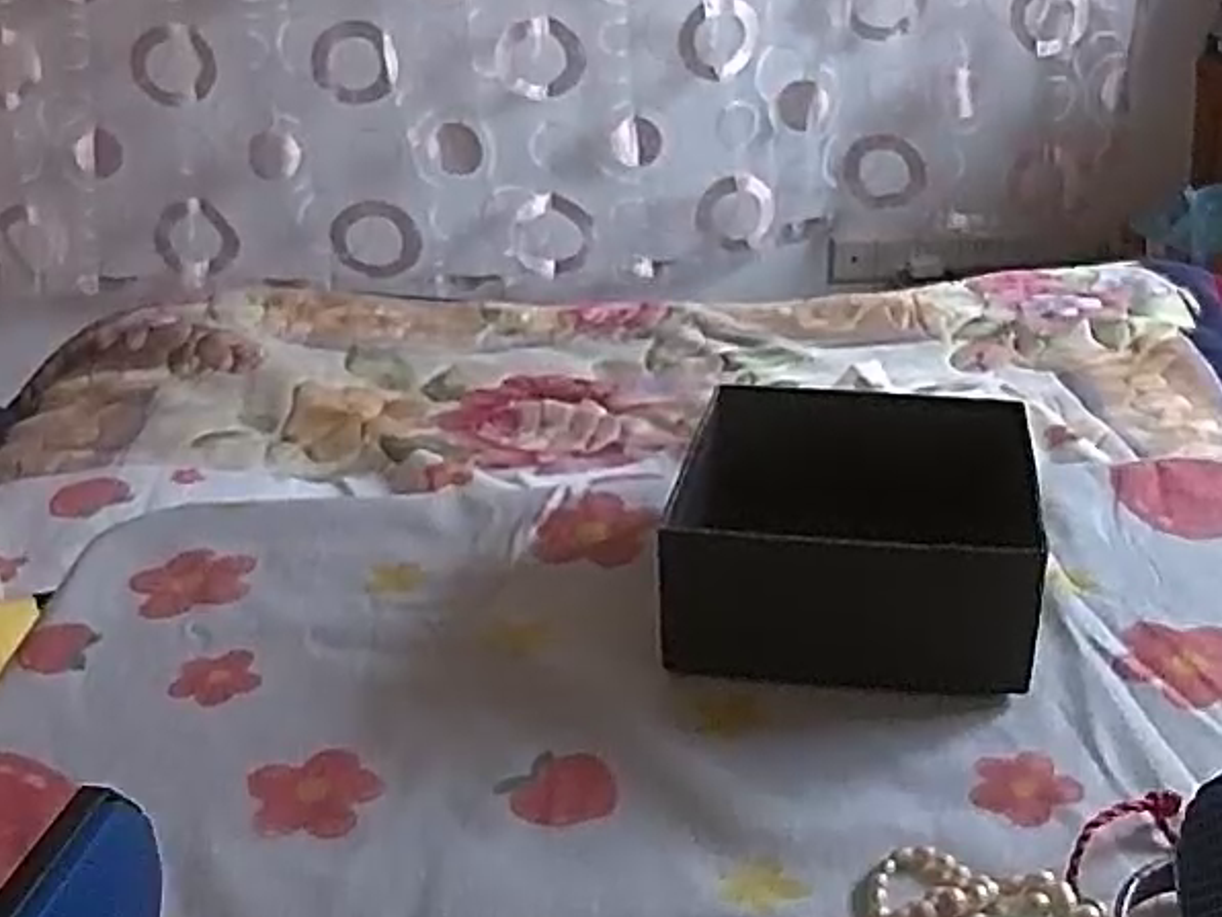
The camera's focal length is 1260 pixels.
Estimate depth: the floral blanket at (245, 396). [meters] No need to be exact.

1.27

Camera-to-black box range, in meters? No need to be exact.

0.40

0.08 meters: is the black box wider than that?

Yes.

